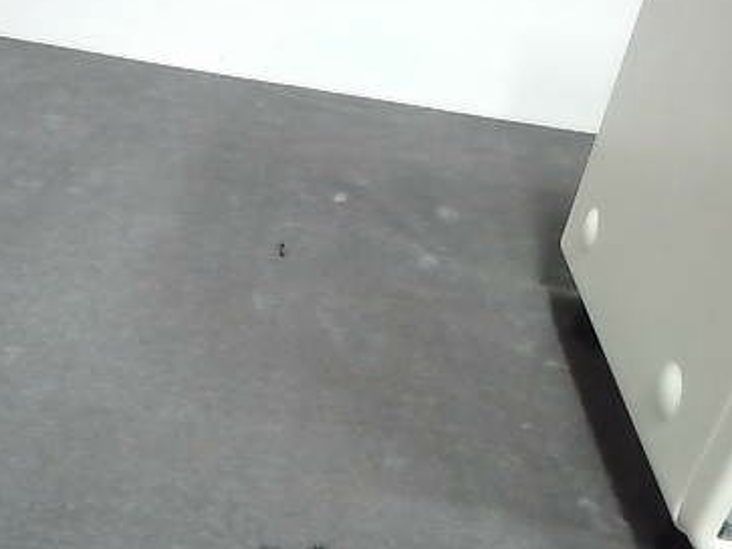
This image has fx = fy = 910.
### For my depth test, please say which of the surface at (456, 400) and the surface at (513, 277) is the farther object. Reply in plain English.
That would be the surface at (513, 277).

### the depth at the surface at (15, 247) (millimetres)? Reply in plain English.
Close to 422 mm.

### Which is farther away in this picture, the surface at (325, 253) or the surface at (610, 430)? Reply in plain English.
That's the surface at (325, 253).

